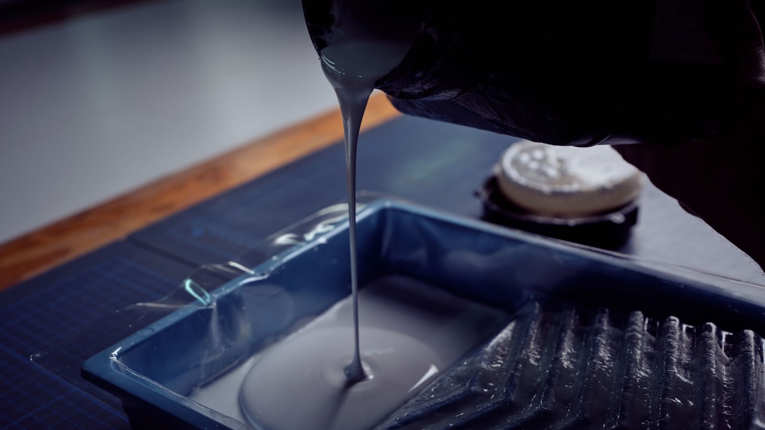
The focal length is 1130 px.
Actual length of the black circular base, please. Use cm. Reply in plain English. 10.5 cm.
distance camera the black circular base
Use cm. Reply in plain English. Roughly 79.2 cm.
